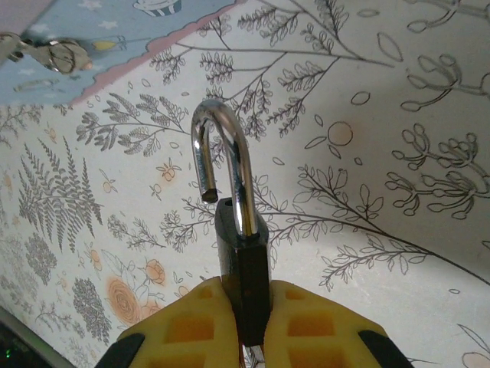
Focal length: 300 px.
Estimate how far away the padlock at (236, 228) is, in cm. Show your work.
True size ≈ 1.3 cm
Opposite edges: (216, 234), (265, 222)
Size in pixels = √((265 - 216)² + (234 - 222)²) = 50 px
Depth = focal length · true size / size in pixels = 300 · 1.3 / 50 = 7.8 cm
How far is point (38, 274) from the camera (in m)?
0.313
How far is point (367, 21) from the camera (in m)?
0.096
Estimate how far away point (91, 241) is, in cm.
23.1
